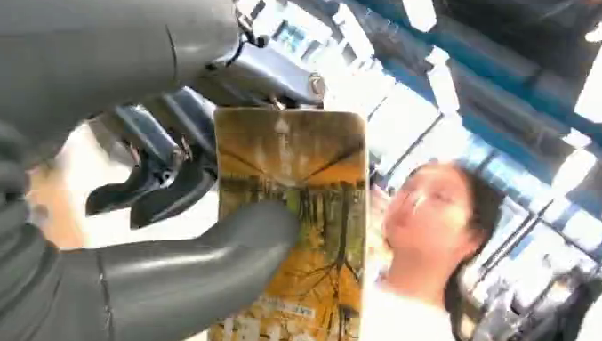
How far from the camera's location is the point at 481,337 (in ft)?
5.17

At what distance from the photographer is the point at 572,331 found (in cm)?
144.8

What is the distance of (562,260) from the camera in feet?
5.06

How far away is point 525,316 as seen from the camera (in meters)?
1.54

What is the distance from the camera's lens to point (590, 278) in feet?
4.87

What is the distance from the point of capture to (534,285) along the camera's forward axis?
5.055 ft

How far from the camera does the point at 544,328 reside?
1.54 m

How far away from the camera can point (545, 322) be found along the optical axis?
1553 mm

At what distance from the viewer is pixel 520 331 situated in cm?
158.6
